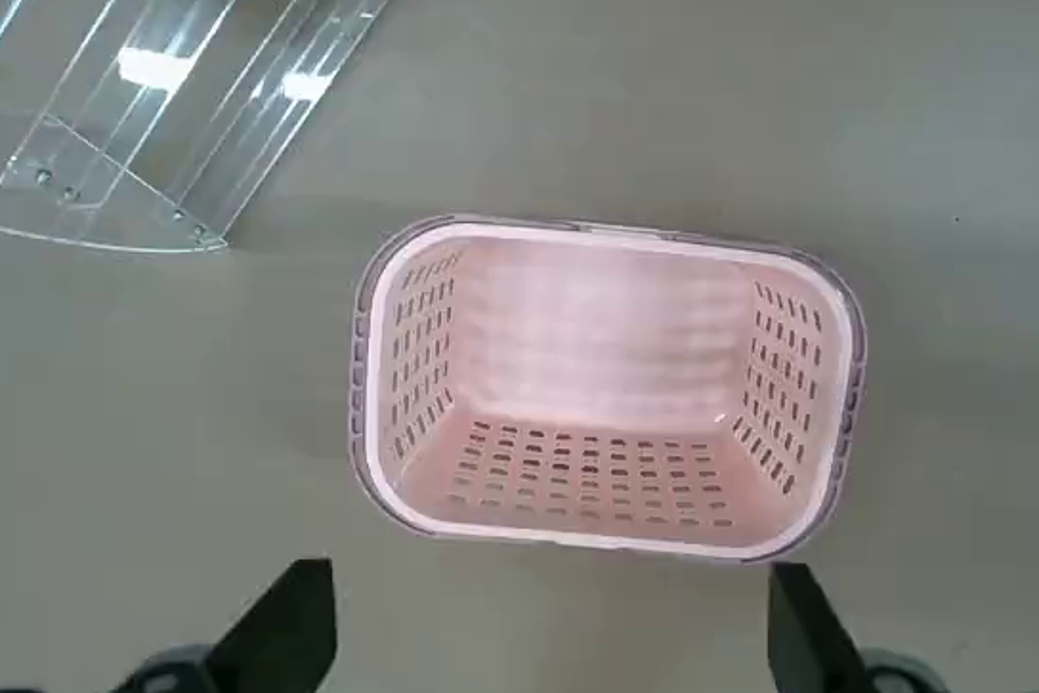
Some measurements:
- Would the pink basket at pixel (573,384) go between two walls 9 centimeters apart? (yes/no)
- No.
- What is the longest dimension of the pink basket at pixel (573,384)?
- 29.6 centimeters.
